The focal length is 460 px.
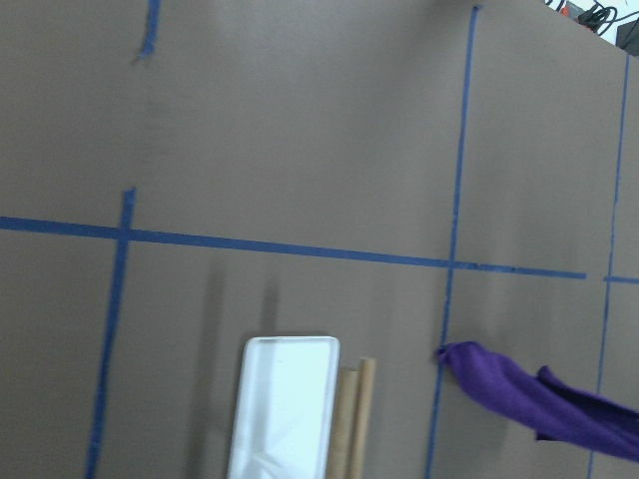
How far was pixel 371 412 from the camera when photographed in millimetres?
550

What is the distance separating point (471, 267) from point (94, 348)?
468mm

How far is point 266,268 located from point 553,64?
0.57 m

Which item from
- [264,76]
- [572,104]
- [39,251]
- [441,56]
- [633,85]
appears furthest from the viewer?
[633,85]

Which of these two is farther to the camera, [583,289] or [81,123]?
[583,289]

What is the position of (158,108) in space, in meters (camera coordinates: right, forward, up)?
(-0.144, 0.413, 0.119)

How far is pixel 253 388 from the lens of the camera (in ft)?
1.53

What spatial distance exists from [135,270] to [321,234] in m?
0.20

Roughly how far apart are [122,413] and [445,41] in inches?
22.12

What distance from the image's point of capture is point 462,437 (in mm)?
632

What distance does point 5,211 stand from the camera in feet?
1.17

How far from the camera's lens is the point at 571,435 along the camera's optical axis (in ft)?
1.87

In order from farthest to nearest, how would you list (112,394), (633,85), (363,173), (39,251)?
(633,85) > (363,173) > (112,394) > (39,251)

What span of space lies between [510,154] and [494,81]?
10.5 cm

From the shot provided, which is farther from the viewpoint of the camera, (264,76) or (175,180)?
(264,76)

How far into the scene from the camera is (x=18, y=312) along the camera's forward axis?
36.1cm

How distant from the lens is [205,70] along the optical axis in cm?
43.4

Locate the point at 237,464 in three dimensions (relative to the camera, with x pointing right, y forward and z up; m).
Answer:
(-0.082, 0.458, -0.220)

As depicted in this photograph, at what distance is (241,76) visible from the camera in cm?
45.3

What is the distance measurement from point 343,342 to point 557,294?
41.3cm

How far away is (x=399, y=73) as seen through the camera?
0.56 metres

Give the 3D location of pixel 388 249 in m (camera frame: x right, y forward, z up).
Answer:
(0.083, 0.557, -0.009)

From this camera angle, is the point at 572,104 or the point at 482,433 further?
the point at 572,104
